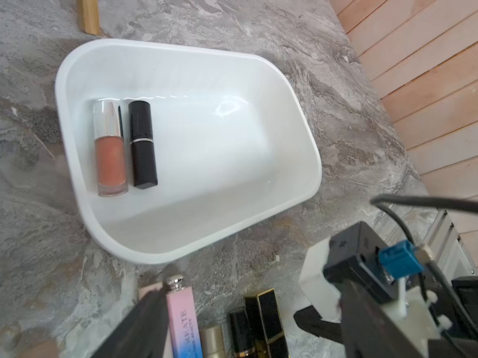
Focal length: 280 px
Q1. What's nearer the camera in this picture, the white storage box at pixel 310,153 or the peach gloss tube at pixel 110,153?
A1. The peach gloss tube, it seems.

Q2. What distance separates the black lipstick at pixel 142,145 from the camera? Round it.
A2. It's roughly 24 cm from the lens.

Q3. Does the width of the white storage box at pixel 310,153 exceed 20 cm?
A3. No

